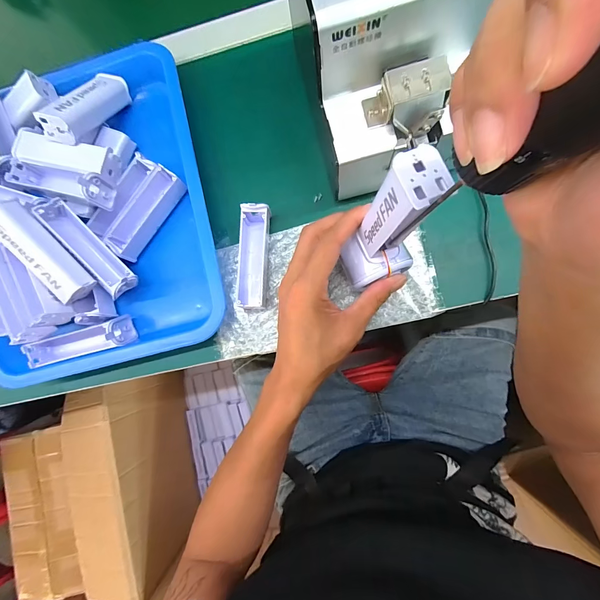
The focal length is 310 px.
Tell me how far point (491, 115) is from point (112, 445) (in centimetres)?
81.9

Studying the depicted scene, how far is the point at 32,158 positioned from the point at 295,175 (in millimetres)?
277

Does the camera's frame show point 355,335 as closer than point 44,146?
Yes

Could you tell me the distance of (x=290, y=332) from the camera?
0.251m

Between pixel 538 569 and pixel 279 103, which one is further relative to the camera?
pixel 279 103

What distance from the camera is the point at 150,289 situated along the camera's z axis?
336 mm

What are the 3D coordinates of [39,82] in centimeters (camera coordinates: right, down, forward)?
(-28.0, -23.4, 32.8)

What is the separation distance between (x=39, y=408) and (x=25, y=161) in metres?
0.854

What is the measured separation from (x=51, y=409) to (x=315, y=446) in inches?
36.37

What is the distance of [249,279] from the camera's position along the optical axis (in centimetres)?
31.7

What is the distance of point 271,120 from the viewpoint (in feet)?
1.134

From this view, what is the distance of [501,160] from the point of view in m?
0.084

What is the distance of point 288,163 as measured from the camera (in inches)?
13.64

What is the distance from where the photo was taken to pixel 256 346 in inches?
12.39

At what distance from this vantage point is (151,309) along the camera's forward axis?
1.102 feet

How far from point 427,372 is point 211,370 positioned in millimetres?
706

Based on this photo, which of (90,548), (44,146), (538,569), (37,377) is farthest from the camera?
(90,548)

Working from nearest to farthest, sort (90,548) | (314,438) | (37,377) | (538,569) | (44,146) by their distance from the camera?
(538,569) < (37,377) < (44,146) < (314,438) < (90,548)

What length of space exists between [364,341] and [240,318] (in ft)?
2.290

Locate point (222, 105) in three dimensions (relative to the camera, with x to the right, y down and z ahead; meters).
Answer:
(-0.087, -0.219, 0.345)

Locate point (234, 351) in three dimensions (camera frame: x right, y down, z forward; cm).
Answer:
(-6.8, 5.4, 31.7)

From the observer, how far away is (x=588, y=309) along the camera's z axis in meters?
0.157
